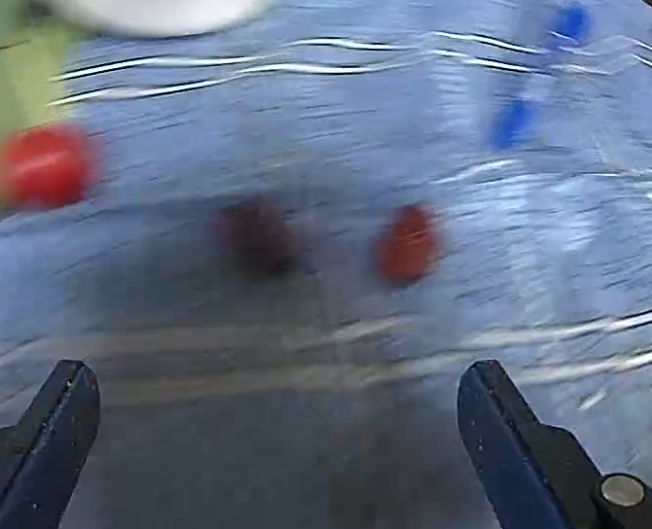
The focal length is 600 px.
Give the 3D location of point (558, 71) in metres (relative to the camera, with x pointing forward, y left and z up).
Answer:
(0.269, -0.116, 0.093)

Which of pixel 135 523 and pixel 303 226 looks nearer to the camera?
pixel 135 523

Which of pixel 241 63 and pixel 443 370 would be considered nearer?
pixel 443 370

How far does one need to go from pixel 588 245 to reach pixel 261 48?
15.7 centimetres

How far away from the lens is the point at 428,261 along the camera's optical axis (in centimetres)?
19.6

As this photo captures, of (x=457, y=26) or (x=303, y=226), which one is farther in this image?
(x=457, y=26)

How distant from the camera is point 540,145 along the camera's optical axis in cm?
23.8

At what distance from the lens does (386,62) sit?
0.250 m

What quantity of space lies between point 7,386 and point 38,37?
5.94 inches

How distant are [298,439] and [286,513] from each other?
2.2cm

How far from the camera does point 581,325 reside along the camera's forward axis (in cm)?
19.9

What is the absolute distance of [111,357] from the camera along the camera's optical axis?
167 mm

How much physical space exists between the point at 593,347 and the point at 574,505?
134mm

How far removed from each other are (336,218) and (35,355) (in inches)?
4.27

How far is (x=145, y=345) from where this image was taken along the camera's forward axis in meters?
0.171

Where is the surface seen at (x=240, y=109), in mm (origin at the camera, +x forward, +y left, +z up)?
(223, 33, 60)

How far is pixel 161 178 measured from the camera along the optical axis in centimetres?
19.8

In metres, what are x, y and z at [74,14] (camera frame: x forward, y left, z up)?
(0.222, 0.107, 0.106)

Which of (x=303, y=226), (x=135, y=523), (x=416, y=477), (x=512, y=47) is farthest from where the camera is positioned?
(x=512, y=47)

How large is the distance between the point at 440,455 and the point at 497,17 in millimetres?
222

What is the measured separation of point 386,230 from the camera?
0.202 m

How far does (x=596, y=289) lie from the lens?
20.7 cm

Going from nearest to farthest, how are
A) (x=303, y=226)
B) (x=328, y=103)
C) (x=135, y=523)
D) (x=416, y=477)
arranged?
(x=135, y=523) → (x=416, y=477) → (x=303, y=226) → (x=328, y=103)
